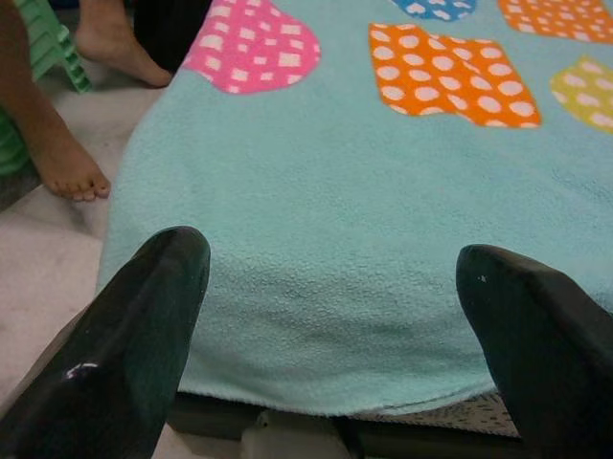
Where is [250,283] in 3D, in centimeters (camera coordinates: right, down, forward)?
(-2.9, 2.7, 18.9)

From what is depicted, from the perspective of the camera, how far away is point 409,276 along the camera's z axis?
0.20 metres

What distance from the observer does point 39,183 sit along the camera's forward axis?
78.7 cm

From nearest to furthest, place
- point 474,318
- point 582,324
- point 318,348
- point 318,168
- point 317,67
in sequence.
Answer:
point 582,324
point 474,318
point 318,348
point 318,168
point 317,67

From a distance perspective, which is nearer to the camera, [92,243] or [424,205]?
[424,205]

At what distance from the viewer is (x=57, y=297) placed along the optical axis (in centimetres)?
64.9

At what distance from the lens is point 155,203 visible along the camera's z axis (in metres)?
0.21

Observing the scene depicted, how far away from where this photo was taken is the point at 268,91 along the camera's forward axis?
0.28 metres

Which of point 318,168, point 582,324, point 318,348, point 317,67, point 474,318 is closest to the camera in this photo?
point 582,324

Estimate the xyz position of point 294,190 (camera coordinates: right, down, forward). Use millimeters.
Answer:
(-9, -21, 224)

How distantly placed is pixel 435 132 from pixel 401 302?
139mm

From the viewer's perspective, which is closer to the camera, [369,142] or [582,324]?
[582,324]

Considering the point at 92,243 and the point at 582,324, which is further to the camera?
the point at 92,243

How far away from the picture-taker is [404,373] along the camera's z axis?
20.2 centimetres

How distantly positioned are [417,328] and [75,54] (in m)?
0.99

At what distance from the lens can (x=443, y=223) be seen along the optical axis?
22.1 centimetres

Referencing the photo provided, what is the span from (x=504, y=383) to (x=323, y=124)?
21.3 cm

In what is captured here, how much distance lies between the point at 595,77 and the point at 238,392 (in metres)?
0.40

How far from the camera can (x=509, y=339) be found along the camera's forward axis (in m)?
0.08

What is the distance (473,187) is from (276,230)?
12.8cm

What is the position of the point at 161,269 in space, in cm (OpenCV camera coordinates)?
(-2.8, 0.8, 7.4)

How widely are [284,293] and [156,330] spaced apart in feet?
0.40

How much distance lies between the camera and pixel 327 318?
191 mm
